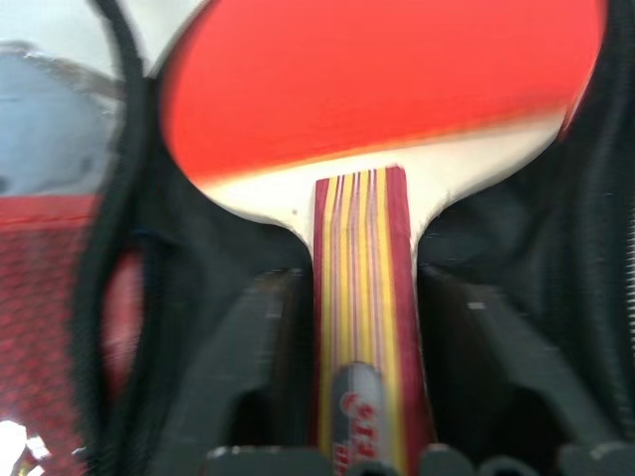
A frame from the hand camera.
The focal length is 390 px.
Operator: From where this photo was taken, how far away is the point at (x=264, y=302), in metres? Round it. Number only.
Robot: 0.07
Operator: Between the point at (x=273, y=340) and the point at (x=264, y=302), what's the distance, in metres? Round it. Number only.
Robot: 0.01
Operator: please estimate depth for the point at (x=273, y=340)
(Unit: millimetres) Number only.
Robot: 66
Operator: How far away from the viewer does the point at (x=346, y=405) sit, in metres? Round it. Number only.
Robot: 0.08
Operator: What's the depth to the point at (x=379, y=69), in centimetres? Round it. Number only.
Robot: 12
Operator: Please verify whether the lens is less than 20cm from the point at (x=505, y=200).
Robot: Yes.
